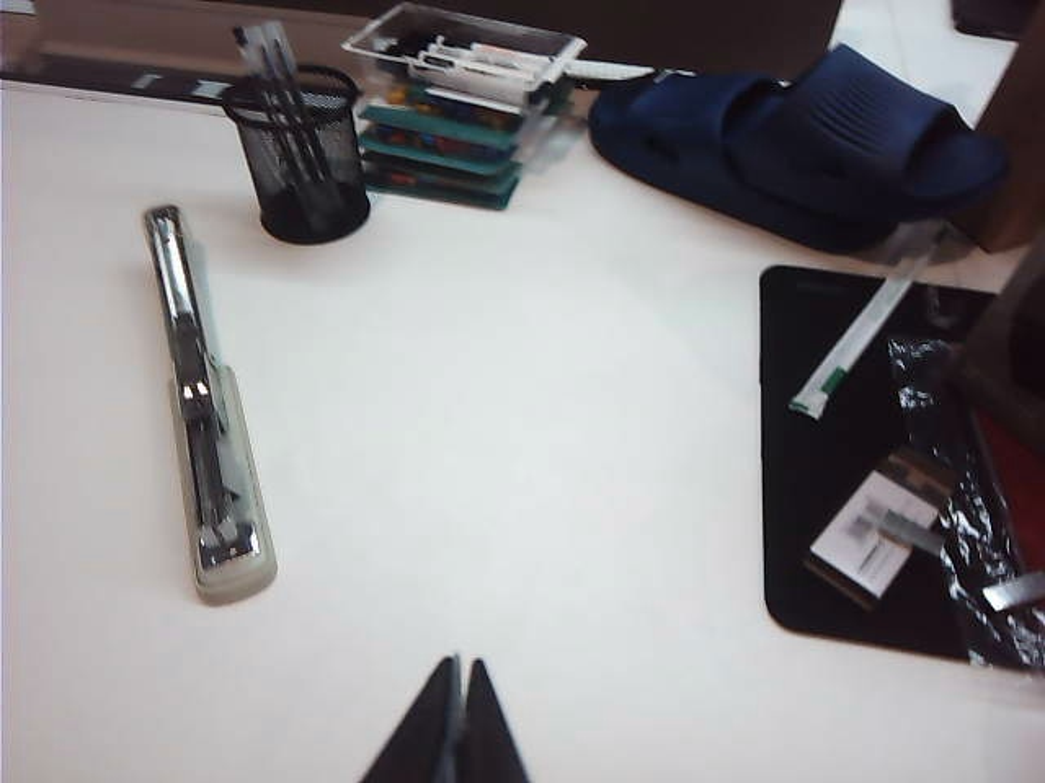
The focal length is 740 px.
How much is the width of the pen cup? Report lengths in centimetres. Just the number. 7.7
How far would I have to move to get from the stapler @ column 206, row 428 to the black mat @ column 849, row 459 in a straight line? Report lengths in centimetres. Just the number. 35.9
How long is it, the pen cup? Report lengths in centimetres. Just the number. 10.9
